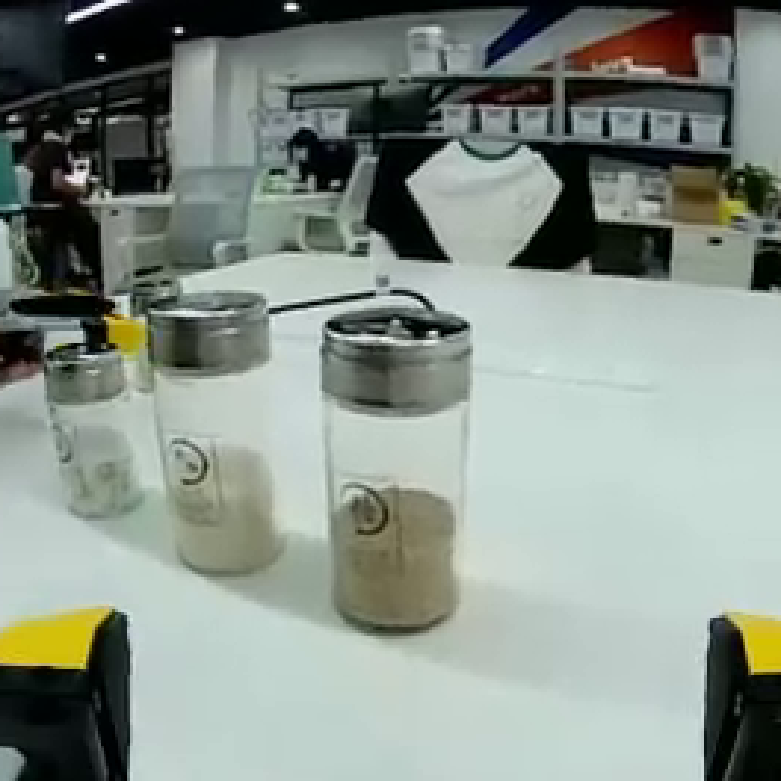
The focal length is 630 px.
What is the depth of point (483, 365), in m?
0.58
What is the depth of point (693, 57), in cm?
439.4
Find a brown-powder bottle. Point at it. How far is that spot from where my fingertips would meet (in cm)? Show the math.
Where the fingertips would meet: at (469, 596), depth ≈ 12.8 cm
Brown-powder bottle: at (397, 468), depth ≈ 21.0 cm
Ahead = object depth − fingertip depth = 21.0 − 12.8 = 8.2 cm
Right of the fingertips ≈ -1.8 cm
Down from the fingertips ≈ -1.2 cm
Straight-line distance = √(ahead² + right² + down²) = √(8.2² + (-1.8)² + (-1.2)²) = 8.5 cm
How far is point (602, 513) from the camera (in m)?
0.32
